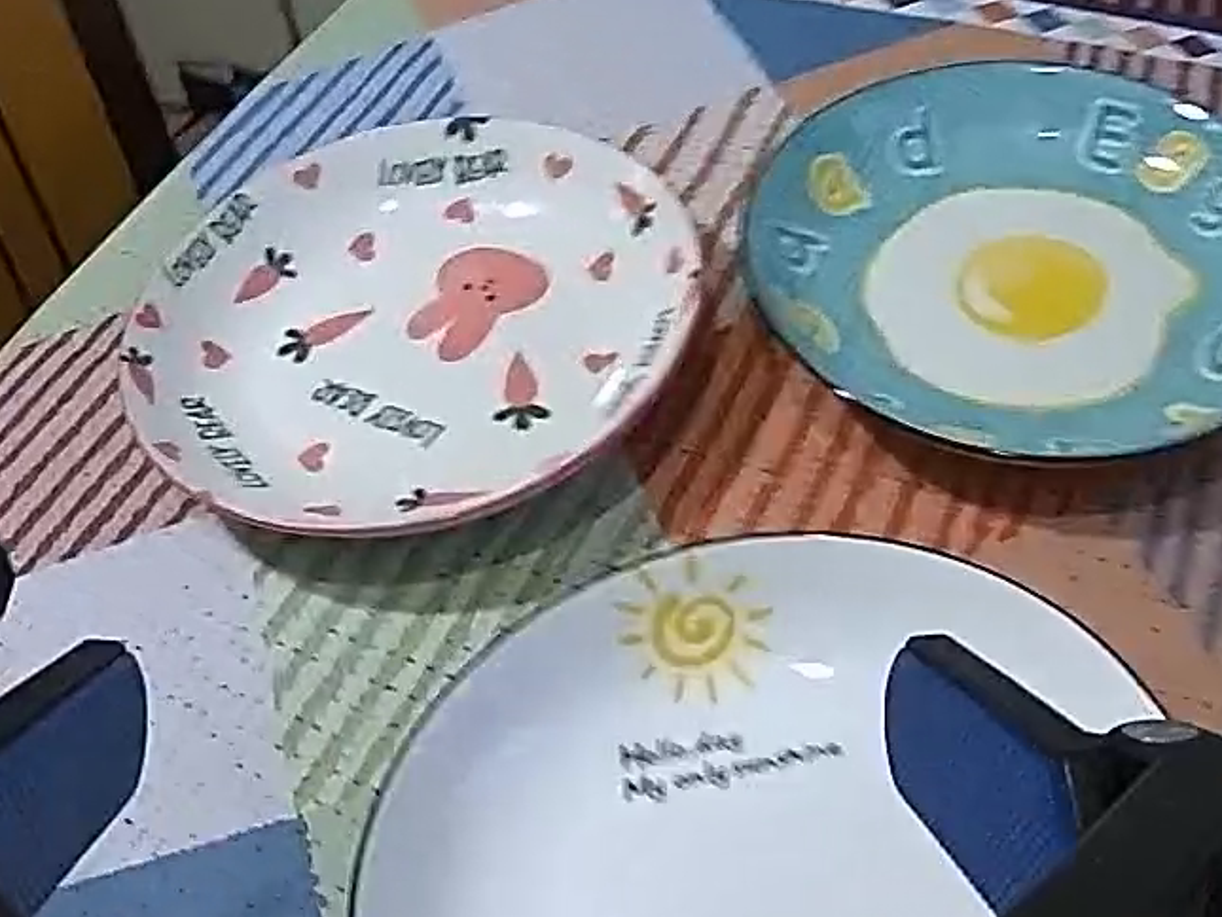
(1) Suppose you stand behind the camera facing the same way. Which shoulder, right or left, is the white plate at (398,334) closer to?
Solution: left
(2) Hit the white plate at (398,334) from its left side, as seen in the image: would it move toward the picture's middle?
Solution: yes
